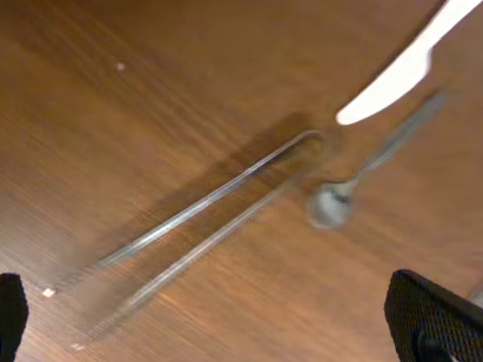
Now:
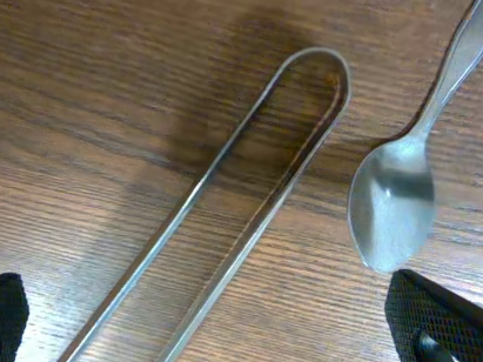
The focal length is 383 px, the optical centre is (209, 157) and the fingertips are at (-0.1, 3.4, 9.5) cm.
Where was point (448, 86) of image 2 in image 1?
[366, 170]
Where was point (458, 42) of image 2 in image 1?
[375, 155]
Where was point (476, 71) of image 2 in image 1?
[379, 169]
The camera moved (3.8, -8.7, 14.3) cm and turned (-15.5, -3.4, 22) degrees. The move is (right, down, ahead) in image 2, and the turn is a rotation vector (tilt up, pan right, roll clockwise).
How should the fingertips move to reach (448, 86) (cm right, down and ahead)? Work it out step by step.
Match in image 1: (366, 170)
Lens distortion: small
Without the rotation = (366, 170) rotated by (15.5, 3.4, -22) degrees = (374, -4)
Disparity in y = -4 - 86 = -90 px
Pixels from centre = -4 - 157 = -161 px
Depth = (focal length * move down - pixels from centre * move ahead) / disparity = (383 * (-8.7) - (-161) * 14.3) / (-90) = (-3332.1 - (-2302.3)) / (-90) = -1029.8 / (-90) = 11.4 cm
Right of the camera = (x - centre x) * depth / focal length = (448 - 209) * 11.4 / 383 = 7.1 cm
Down from the camera = (y - centre y) * depth / focal length = (86 - 157) * 11.4 / 383 = -2.1 cm
From the fingertips = (right, down, depth) - fingertips = (7.1, -2.1, 11.4) - (-0.1, 3.4, 9.5) = (7.2, -5.5, 1.9) cm
Would the fingertips close on that exact spot? no
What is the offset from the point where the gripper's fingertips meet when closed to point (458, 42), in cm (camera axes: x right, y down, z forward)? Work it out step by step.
Match in image 1: (375, 155)
Lens distortion: small
Without the rotation = (375, 155) rotated by (15.5, 3.4, -22) degrees = (379, -25)
Disparity in x = 379 - 458 = -79 px
Pixels from centre = 379 - 209 = 170 px
Depth = (focal length * move right - pixels from centre * move ahead) / disparity = (383 * 3.8 - 170 * 14.3) / (-79) = (1455.4 - 2431) / (-79) = -975.6 / (-79) = 12.3 cm
Right of the camera = (x - centre x) * depth / focal length = (458 - 209) * 12.3 / 383 = 8.0 cm
Down from the camera = (y - centre y) * depth / focal length = (42 - 157) * 12.3 / 383 = -3.7 cm
From the fingertips = (right, down, depth) - fingertips = (8.0, -3.7, 12.3) - (-0.1, 3.4, 9.5) = (8.1, -7.1, 2.8) cm
Would the fingertips close on that exact spot? no
